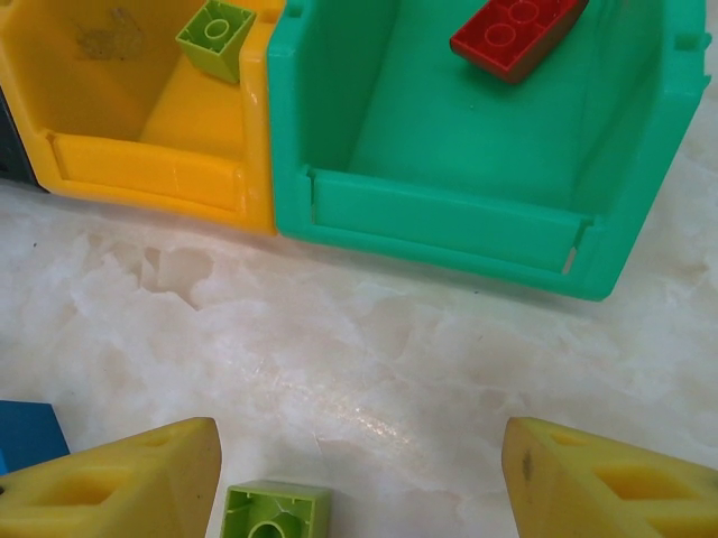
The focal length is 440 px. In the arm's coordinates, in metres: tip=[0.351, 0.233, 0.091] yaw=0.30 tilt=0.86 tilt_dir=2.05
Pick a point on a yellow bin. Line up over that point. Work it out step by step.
Yellow bin: at (123, 123)
Where the gripper would land: (402, 445)
Error right in the image ≈ -0.134 m
Error up in the image ≈ 0.155 m
Image right, in the arm's axes = (cos(yaw), sin(yaw)) = (cos(0.30), sin(0.30)) = (0.955, 0.296)
Image up, in the arm's axes = (-sin(yaw), cos(yaw)) = (-0.296, 0.955)
Move = error right × image right + error up × image up = -0.134 × (0.955, 0.296) + 0.155 × (-0.296, 0.955) = (-0.174, 0.108) m
New position = tip + move = (0.351, 0.233) + (-0.174, 0.108) = (0.177, 0.341) m
Length of the move = √((-0.174)² + 0.108²) = 0.205 m
Lined up to begin with (within 0.02 m)? 0.205 ≥ 0.02, so no
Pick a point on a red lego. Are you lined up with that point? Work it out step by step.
Red lego: at (512, 34)
Where the gripper would land: (402, 445)
Error right in the image ≈ 0.058 m
Error up in the image ≈ 0.166 m
Image right, in the arm's axes = (cos(yaw), sin(yaw)) = (cos(0.30), sin(0.30)) = (0.955, 0.296)
Image up, in the arm's axes = (-sin(yaw), cos(yaw)) = (-0.296, 0.955)
Move = error right × image right + error up × image up = 0.058 × (0.955, 0.296) + 0.166 × (-0.296, 0.955) = (0.006, 0.176) m
New position = tip + move = (0.351, 0.233) + (0.006, 0.176) = (0.357, 0.409) m
Length of the move = √(0.006² + 0.176²) = 0.176 m
Lined up (within 0.02 m)? 0.176 ≥ 0.02, so no
